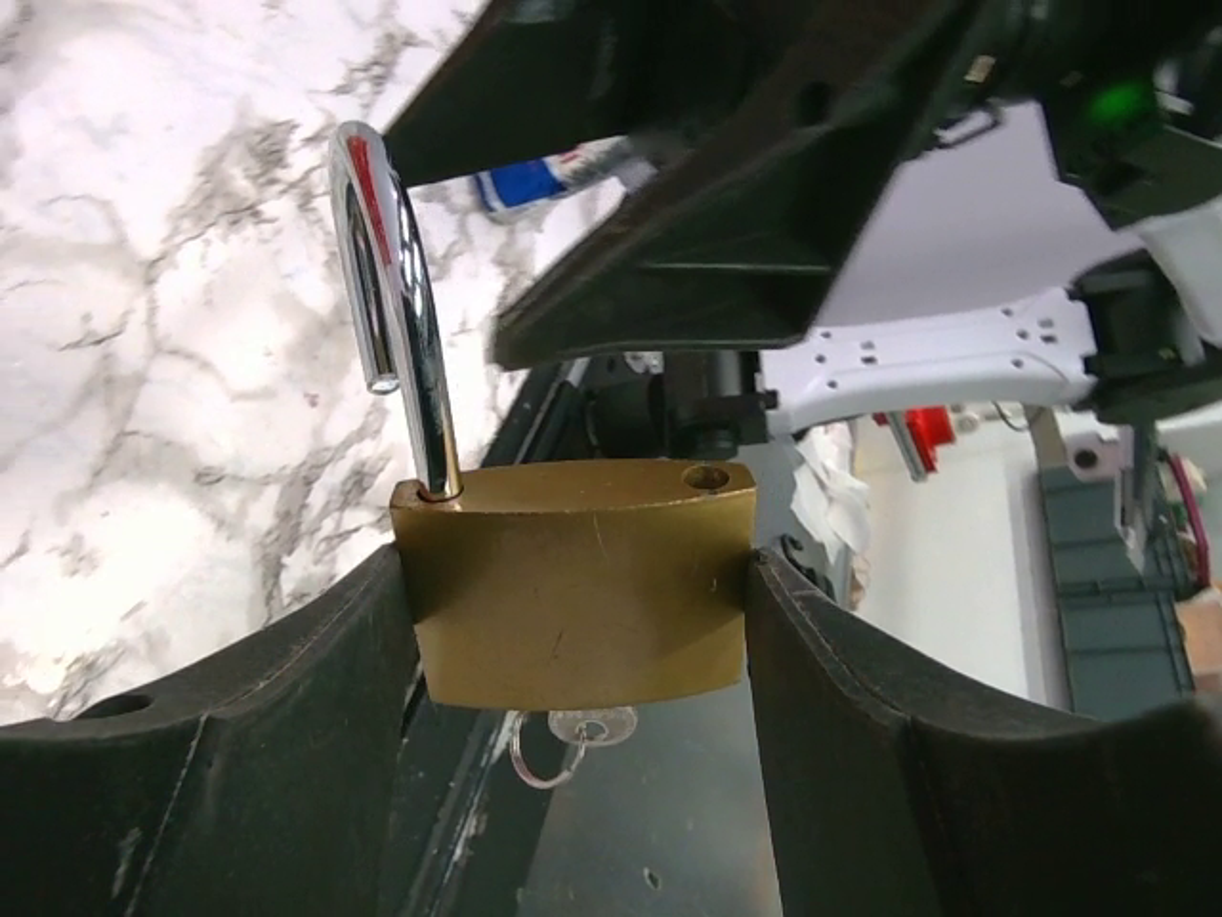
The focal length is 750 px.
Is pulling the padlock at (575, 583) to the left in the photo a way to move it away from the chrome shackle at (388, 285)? No
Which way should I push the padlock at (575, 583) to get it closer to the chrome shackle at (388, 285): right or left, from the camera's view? Left
